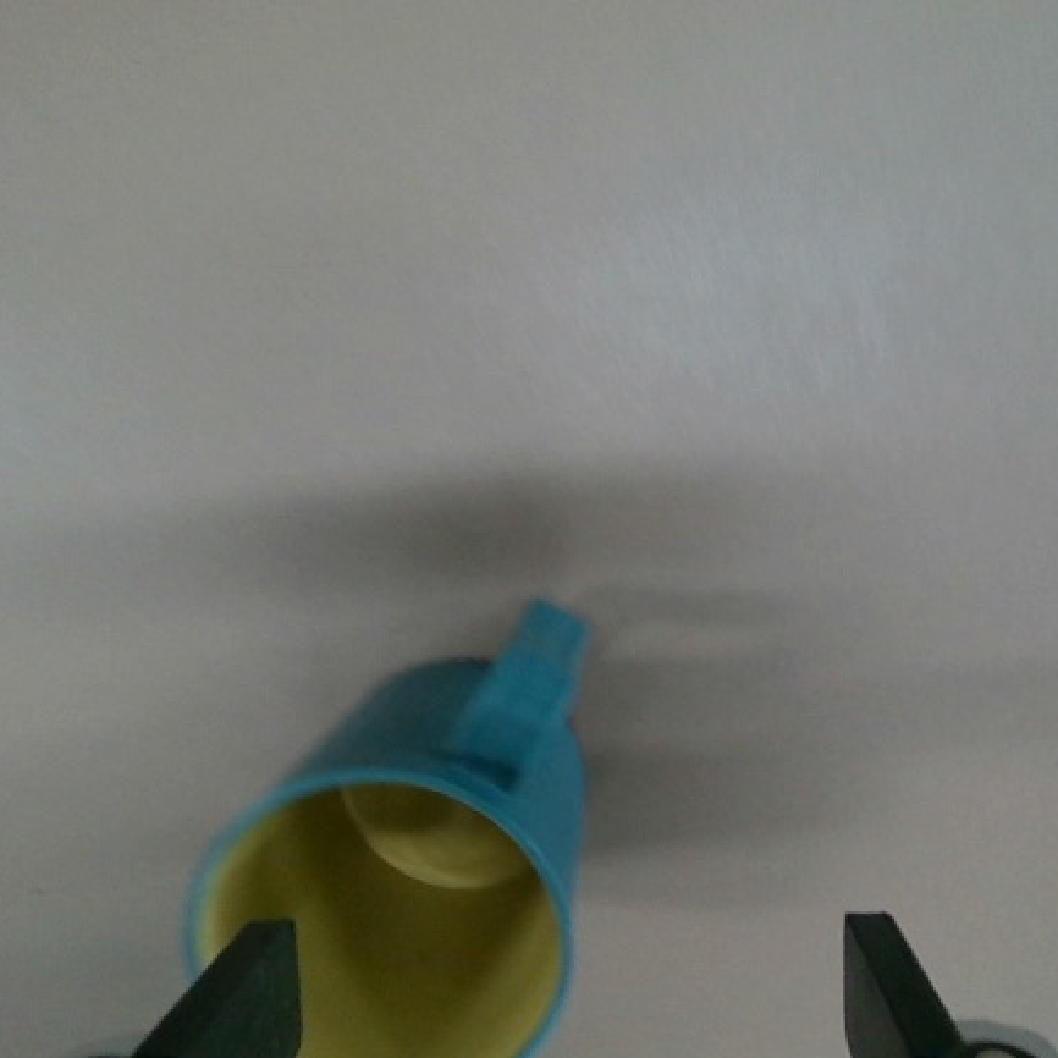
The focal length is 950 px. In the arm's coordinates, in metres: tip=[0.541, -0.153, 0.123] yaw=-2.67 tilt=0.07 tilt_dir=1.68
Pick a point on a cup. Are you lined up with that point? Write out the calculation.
Cup: at (419, 841)
Spot straight below the gripper: (603, 714)
Offset right in the image ~ -0.057 m
Offset up in the image ~ -0.039 m
Image right, in the arm's axes = (cos(yaw), sin(yaw)) = (cos(-2.67), sin(-2.67)) = (-0.891, -0.454)
Image up, in the arm's axes = (-sin(yaw), cos(yaw)) = (0.454, -0.891)
Move = offset right * image right + offset up * image up = -0.057 * (-0.891, -0.454) + (-0.039) * (0.454, -0.891) = (0.033, 0.061) m
New position = tip + move = (0.541, -0.153) + (0.033, 0.061) = (0.574, -0.092) m
Distance to move = sqrt(0.033**2 + 0.061**2) = 0.069 m
Lined up (within 0.02 m)? 0.069 >= 0.02, so no
